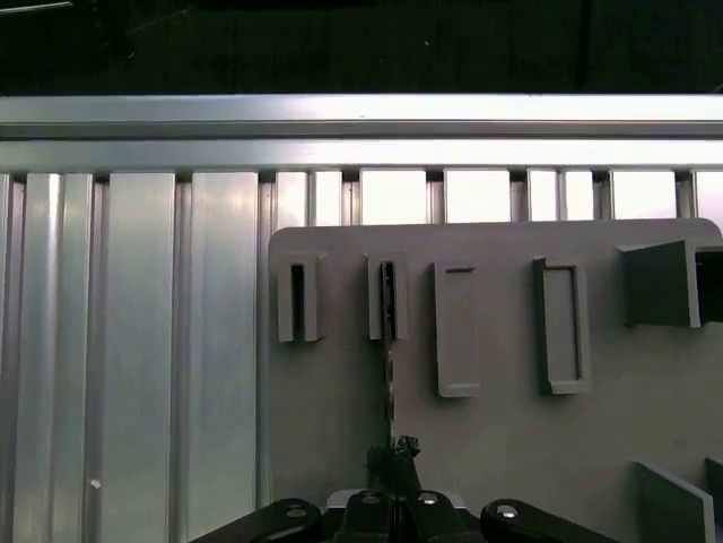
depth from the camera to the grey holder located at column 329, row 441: 19.9 cm
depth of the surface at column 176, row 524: 20.1 cm
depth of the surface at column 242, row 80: 98.7 cm
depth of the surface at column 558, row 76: 100.7 cm
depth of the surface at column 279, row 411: 20.0 cm
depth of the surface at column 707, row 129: 21.2 cm
